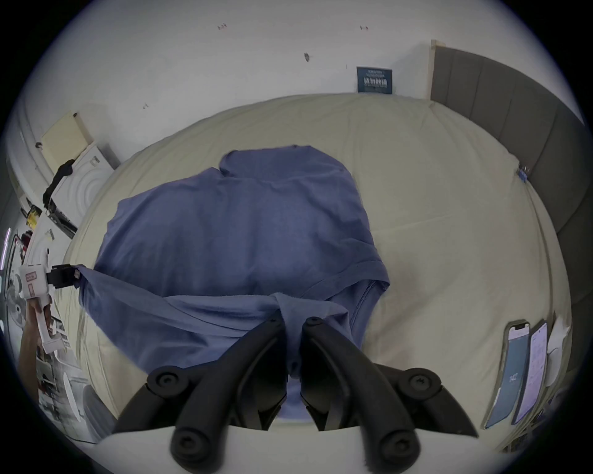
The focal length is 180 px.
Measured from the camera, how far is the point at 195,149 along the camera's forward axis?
419mm

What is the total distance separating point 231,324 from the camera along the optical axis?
15.1 cm

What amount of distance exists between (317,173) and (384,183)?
97 millimetres

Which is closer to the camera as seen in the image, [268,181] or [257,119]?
[268,181]

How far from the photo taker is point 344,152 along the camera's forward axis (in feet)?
0.901

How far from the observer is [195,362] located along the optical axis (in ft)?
0.441

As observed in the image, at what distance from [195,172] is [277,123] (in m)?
0.243

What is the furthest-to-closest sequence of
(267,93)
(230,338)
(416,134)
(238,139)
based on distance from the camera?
(267,93)
(238,139)
(416,134)
(230,338)

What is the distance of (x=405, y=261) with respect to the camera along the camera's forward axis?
16.2 centimetres

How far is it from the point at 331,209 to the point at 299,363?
0.541ft

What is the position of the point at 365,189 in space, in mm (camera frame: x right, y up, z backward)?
(93, 66, -222)

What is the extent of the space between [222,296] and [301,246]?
98mm

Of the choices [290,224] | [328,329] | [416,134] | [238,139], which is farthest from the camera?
[238,139]

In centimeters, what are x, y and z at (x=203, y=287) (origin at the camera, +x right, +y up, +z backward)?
(-10.8, -5.9, -18.0)

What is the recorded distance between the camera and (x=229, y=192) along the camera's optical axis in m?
0.254

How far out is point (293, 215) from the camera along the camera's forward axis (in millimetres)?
213

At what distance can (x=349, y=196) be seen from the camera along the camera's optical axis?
0.685 feet

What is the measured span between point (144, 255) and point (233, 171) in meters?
0.207

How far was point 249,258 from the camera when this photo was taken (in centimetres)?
19.3

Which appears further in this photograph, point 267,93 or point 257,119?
point 267,93

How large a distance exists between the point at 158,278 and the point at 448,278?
362 mm

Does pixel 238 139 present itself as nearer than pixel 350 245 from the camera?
No

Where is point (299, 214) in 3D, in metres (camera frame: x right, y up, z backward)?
(0.003, 0.028, -0.213)
